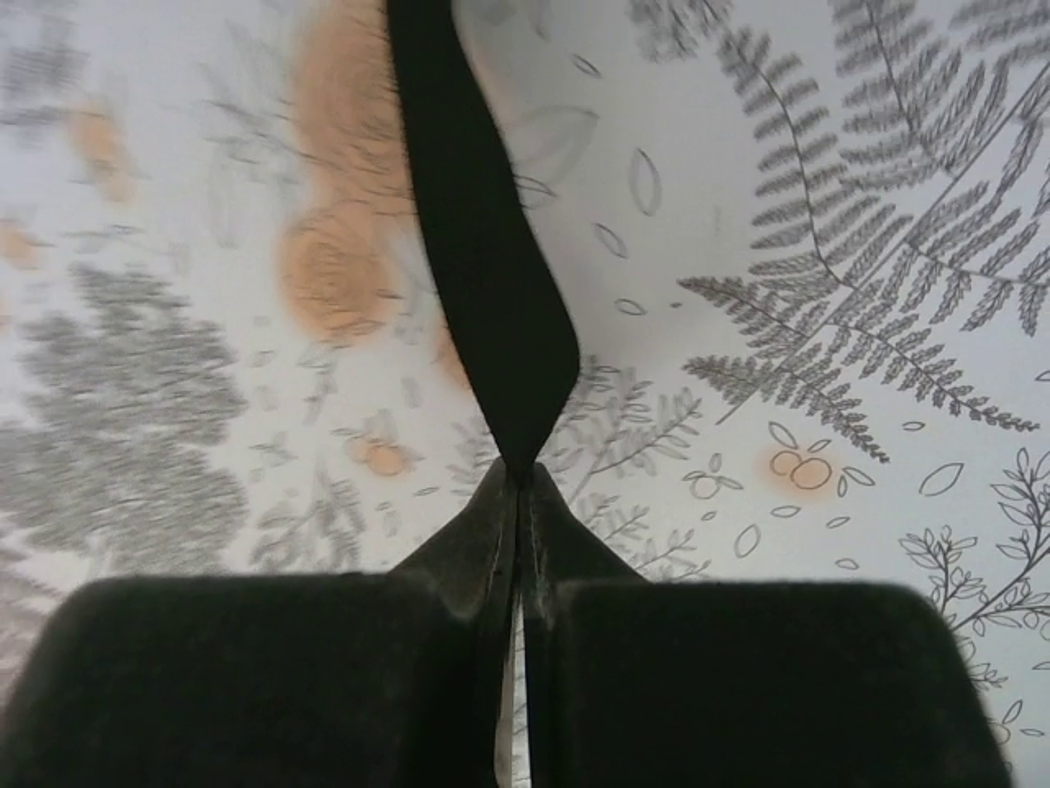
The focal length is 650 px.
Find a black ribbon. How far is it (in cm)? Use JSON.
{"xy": [476, 247], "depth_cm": 14.4}
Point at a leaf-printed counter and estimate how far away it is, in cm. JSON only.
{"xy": [919, 197], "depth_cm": 11.9}
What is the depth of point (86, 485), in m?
0.217
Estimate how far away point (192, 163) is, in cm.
15.3
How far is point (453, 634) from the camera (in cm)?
4.4
